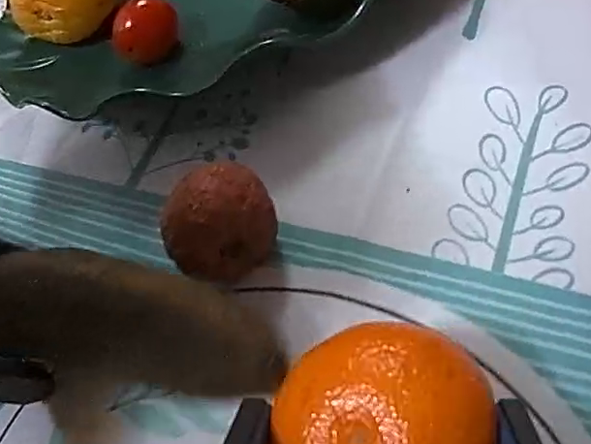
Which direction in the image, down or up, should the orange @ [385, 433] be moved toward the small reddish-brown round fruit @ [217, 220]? up
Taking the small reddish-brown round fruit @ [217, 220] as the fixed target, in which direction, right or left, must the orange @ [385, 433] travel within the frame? left
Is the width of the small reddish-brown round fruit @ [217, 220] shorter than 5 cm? Yes
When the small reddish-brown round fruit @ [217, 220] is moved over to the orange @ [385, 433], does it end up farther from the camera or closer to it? closer
